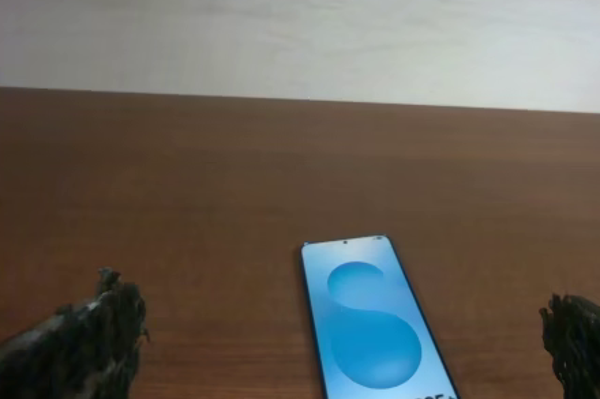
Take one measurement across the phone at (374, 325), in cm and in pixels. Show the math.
Physical size ≈ 7.3 cm
Opposite edges: (315, 335), (423, 317)
Size in the image = √((423 − 315)² + (335 − 317)²) = 109 px
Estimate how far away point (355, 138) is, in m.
0.541
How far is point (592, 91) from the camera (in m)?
0.630
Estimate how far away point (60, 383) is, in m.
0.076
